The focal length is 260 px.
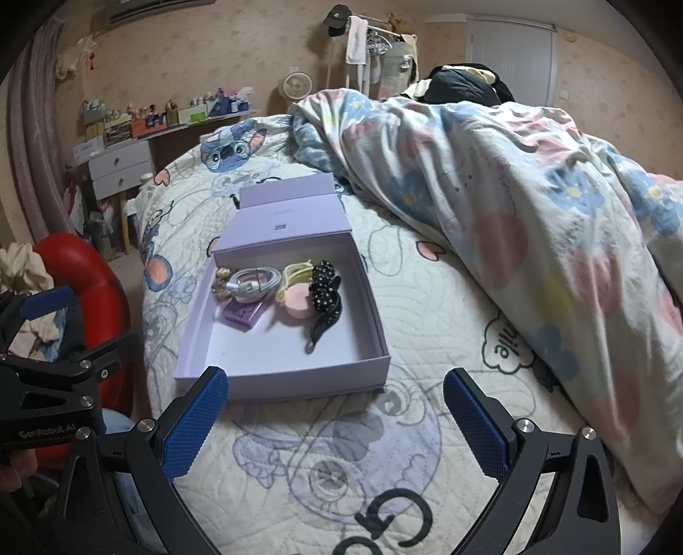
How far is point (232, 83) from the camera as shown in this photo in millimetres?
1323

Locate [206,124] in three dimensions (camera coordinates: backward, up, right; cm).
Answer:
(-133.8, 111.5, -86.7)

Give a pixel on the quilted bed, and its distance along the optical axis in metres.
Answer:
(427, 299), 0.357 metres

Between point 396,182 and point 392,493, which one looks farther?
point 396,182

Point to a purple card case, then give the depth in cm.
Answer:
(243, 315), 33.3 cm

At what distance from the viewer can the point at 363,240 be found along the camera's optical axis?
44.9 cm

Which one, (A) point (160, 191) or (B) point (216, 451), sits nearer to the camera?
(B) point (216, 451)

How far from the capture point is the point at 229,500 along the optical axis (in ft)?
0.581

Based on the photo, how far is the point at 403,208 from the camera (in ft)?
1.631

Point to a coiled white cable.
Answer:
(253, 280)

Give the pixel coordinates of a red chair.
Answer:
[89,278]

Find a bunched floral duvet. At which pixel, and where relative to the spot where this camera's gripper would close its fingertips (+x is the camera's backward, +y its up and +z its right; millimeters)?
(512, 192), offset (-163, 177, 247)

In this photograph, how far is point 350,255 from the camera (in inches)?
16.09

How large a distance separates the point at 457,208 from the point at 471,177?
6.0cm

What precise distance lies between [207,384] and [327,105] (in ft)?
2.998

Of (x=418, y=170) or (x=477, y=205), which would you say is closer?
(x=477, y=205)

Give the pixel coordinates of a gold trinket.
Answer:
(222, 280)

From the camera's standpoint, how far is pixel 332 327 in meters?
0.328

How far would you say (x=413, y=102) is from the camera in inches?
21.34

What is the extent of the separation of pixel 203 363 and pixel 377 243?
0.329 metres

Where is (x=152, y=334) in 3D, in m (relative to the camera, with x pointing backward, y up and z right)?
(-0.311, -0.062, -0.266)

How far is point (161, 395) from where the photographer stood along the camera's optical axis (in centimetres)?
25.2

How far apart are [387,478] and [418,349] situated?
0.515 feet
